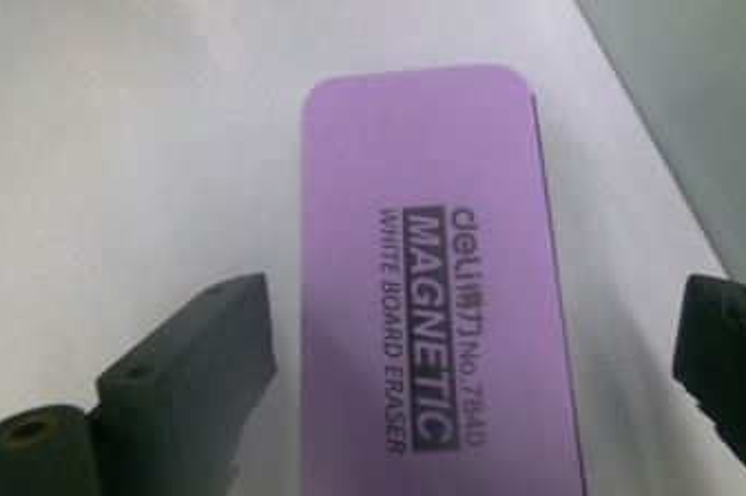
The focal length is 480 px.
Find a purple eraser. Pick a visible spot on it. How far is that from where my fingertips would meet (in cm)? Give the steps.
Where the fingertips would meet: pixel (466, 302), depth ≈ 11.2 cm
Purple eraser: pixel (441, 448), depth ≈ 8.4 cm
Forward = object depth - fingertip depth = 8.4 - 11.2 = -2.8 cm
Right of the fingertips ≈ -0.7 cm
Down from the fingertips ≈ 2.4 cm
Total distance = √(forward² + right² + down²) = √((-2.8)² + (-0.7)² + 2.4²) = 3.8 cm
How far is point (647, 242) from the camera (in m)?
0.12
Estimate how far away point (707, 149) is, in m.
0.11
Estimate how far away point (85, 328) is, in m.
0.12
